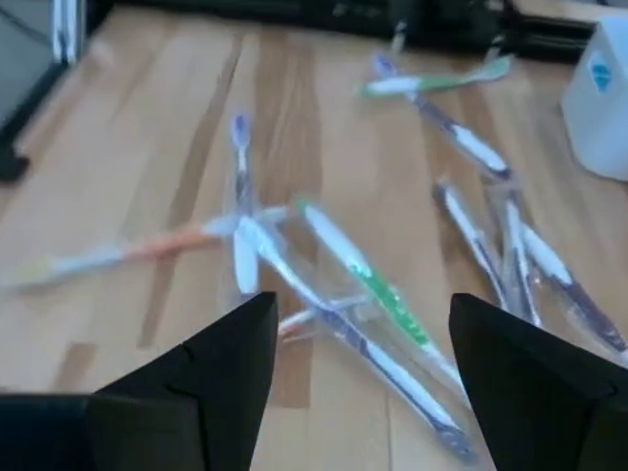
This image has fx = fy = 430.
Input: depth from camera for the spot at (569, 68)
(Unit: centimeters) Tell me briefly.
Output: From where the picture was taken, the spot at (569, 68) is about 47.7 centimetres away.
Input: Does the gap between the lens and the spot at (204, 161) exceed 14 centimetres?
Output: yes
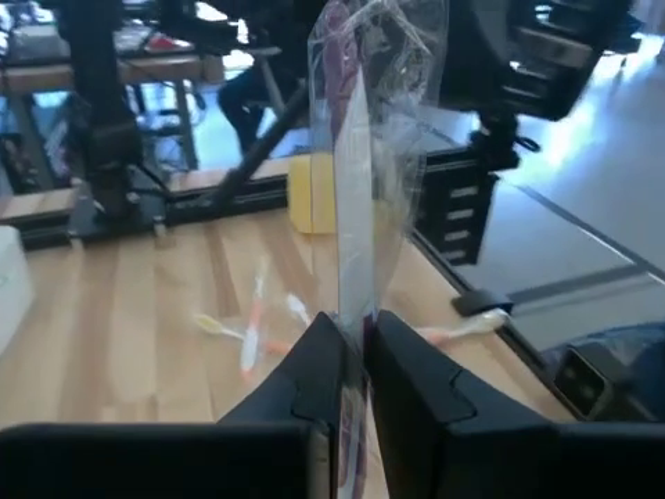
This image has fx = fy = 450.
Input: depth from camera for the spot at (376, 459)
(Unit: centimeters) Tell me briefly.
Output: From where the picture was taken, the spot at (376, 459) is about 32.7 centimetres away.
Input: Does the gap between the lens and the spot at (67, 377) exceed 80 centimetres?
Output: no
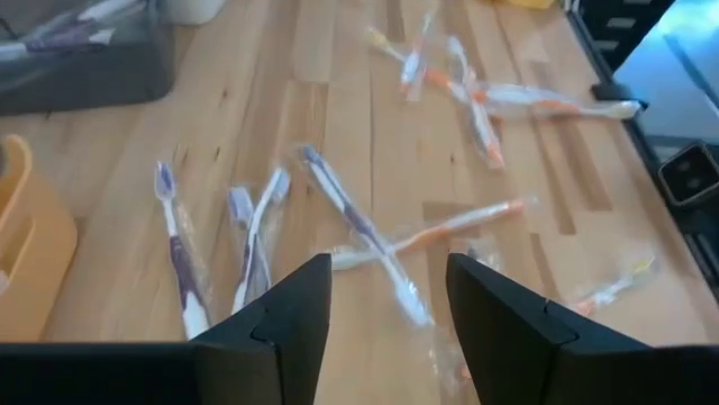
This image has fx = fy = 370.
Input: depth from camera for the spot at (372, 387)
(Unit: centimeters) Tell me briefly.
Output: From where the picture was taken, the spot at (372, 387) is about 23.2 centimetres away.
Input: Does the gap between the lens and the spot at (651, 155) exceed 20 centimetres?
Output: yes
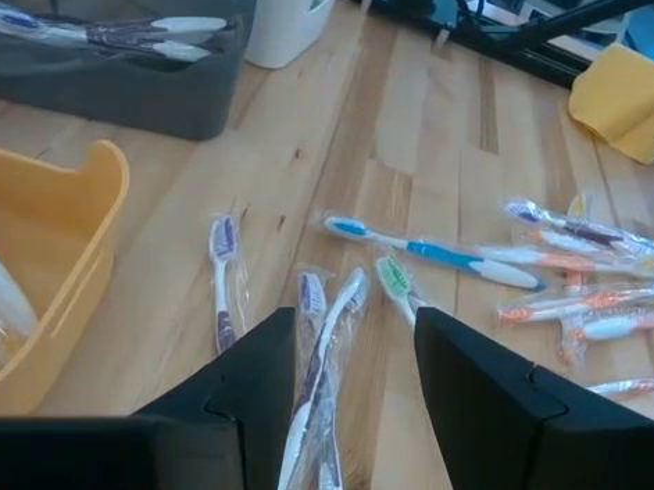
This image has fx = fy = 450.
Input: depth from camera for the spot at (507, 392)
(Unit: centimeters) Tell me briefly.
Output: From where the picture was taken, the spot at (507, 392) is about 6.6 centimetres away.
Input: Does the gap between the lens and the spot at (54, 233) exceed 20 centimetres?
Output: yes
